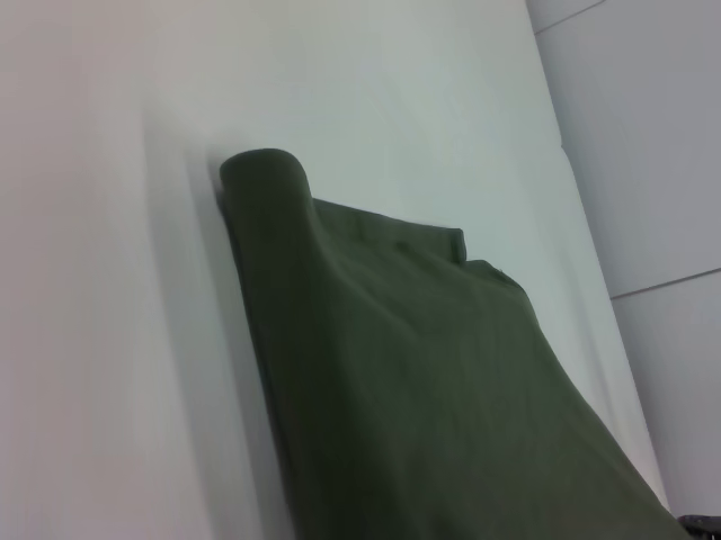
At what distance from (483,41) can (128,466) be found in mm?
609

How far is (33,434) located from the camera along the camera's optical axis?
0.563 feet

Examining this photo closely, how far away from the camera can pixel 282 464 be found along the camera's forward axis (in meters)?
0.245

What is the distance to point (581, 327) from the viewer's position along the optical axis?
68.3cm

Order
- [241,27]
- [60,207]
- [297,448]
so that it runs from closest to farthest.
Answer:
[60,207] < [297,448] < [241,27]

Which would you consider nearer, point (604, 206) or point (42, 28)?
point (42, 28)

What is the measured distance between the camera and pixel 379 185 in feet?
1.257

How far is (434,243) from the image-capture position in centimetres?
41.3

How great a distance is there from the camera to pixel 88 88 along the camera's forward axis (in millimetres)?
221

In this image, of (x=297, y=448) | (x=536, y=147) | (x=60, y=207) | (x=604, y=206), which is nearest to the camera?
(x=60, y=207)

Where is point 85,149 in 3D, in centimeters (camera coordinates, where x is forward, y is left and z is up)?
(21.2, 8.2, 3.9)

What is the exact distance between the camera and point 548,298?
24.02 inches

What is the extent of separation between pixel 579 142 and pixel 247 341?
0.763 meters

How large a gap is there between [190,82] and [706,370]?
0.743 metres

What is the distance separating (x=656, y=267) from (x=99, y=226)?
776 millimetres

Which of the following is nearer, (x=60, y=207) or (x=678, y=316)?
(x=60, y=207)

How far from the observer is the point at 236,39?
302 millimetres

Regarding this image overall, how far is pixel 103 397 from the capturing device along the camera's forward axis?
0.191 meters

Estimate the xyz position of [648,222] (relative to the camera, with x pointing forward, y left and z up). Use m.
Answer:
(0.852, -0.363, 0.064)

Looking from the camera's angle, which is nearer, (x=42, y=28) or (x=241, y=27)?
(x=42, y=28)

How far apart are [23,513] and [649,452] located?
2.449 feet

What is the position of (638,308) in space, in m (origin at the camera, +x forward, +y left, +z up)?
(0.852, -0.351, -0.043)

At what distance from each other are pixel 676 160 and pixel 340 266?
68.9cm
